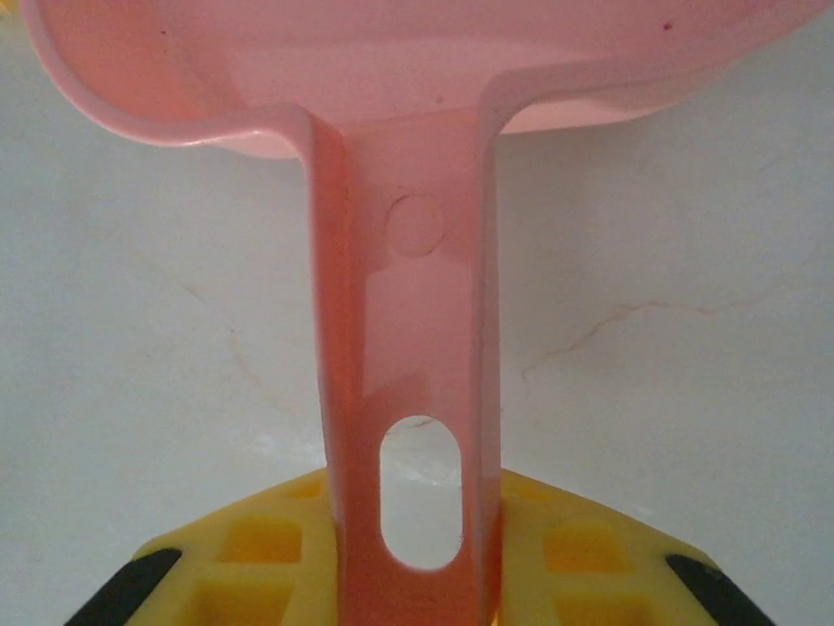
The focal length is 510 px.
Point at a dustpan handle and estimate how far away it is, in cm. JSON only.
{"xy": [404, 208], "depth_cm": 7.2}
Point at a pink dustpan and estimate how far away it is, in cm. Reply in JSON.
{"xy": [392, 97], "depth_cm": 10.9}
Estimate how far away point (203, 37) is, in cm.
11.3
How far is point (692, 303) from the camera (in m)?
0.12
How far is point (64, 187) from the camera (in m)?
0.15
